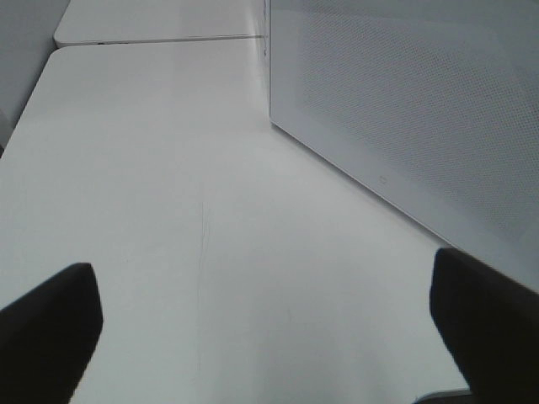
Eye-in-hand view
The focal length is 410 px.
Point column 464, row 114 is 15.3 centimeters above the tabletop.
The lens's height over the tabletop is 36.6 centimeters.
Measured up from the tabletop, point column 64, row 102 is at 0.0 centimeters.
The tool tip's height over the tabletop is 25.4 centimeters.
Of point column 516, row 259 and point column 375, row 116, point column 516, row 259 is lower.
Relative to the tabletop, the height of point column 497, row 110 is 16.9 centimeters.
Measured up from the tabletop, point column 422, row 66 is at 17.4 centimeters.
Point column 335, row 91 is 10.8 centimeters above the tabletop.
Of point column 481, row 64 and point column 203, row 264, point column 481, row 64 is higher.
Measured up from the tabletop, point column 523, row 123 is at 17.0 centimeters.
